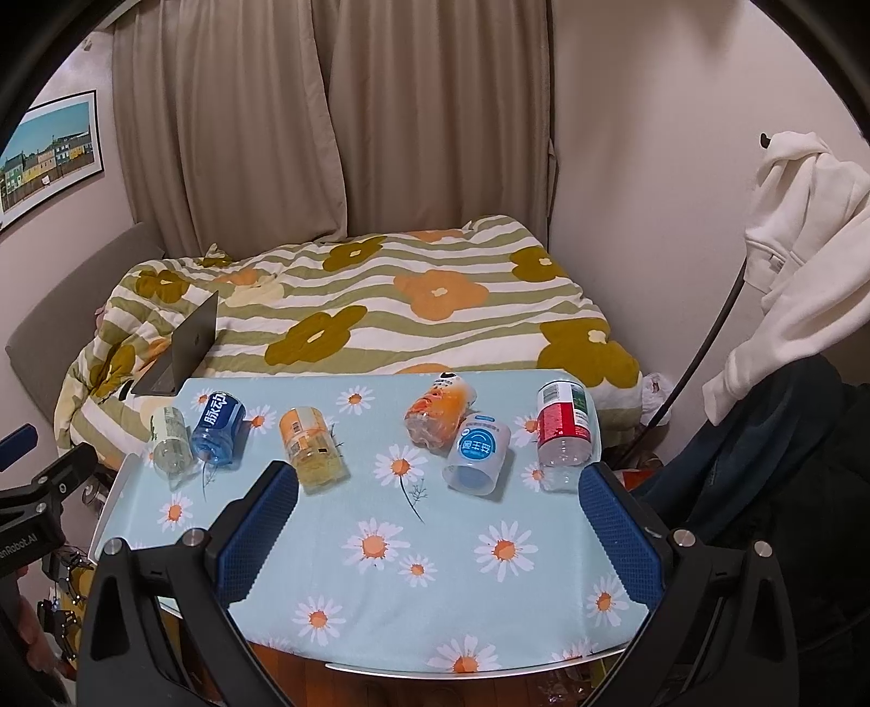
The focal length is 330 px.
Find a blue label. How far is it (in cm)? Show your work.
Location: (478, 442)
Edge pixels: (459, 444), (495, 444)
Apparent size = 495 - 459 = 36 px
Real size: about 3.8 cm
Distance from the camera = focal length * real size / apparent size = 330 * 3.8 / 36 = 34.8 cm
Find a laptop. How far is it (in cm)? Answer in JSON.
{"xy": [176, 364], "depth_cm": 71.4}
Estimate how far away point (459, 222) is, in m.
1.600
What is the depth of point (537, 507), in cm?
33.8
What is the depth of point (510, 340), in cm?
70.8
